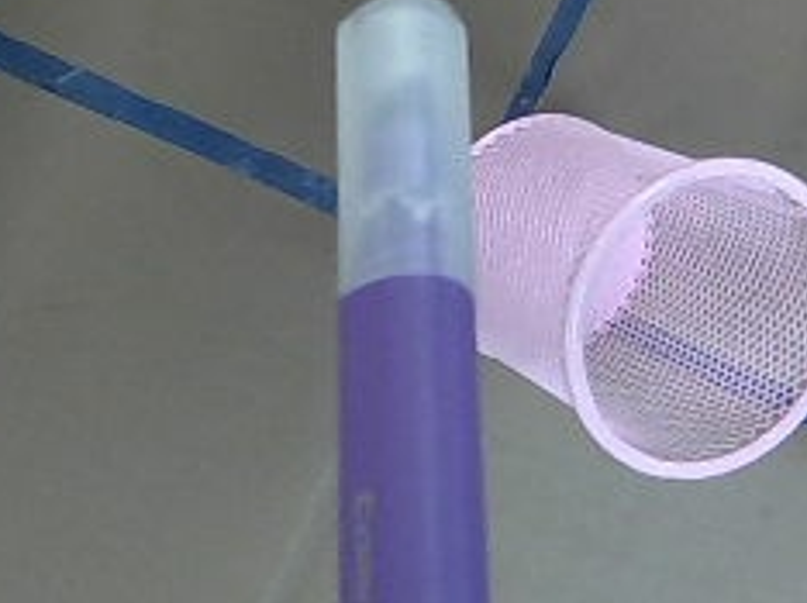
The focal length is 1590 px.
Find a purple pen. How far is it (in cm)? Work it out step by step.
Pixel: (408, 480)
Edges: (340, 523), (485, 518)
Span in pixels = √((485 - 340)² + (523 - 518)²) = 145 px
Real span ≈ 1.5 cm
Depth = focal length × real span / span in pixels = 1590 × 1.5 / 145 = 16.4 cm
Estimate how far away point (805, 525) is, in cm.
58.9
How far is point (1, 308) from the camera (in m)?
0.47
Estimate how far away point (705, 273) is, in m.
0.49
